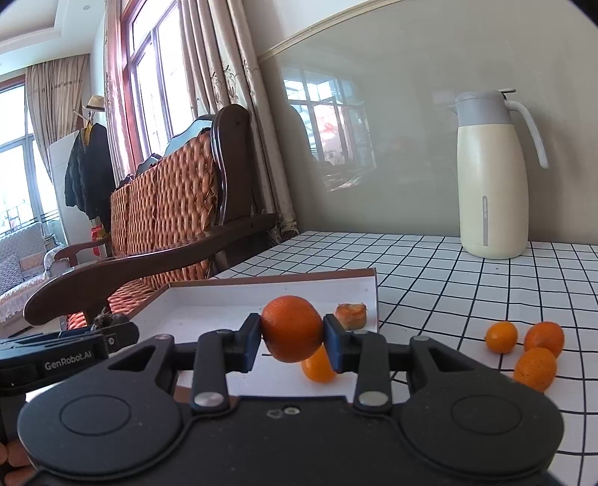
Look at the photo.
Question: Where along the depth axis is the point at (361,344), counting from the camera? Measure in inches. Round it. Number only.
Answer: 4

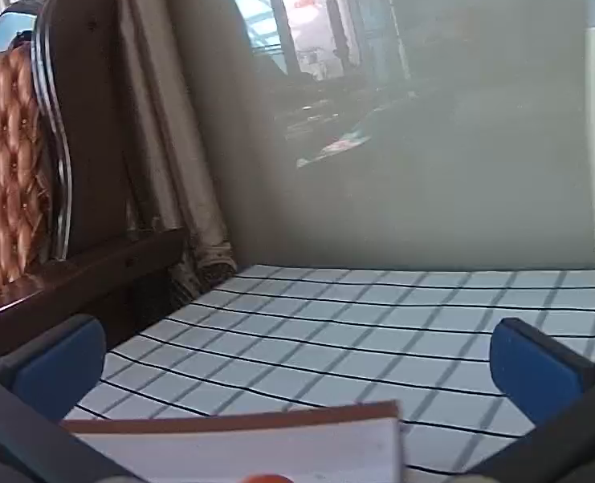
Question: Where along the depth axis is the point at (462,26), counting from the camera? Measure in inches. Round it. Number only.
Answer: 21

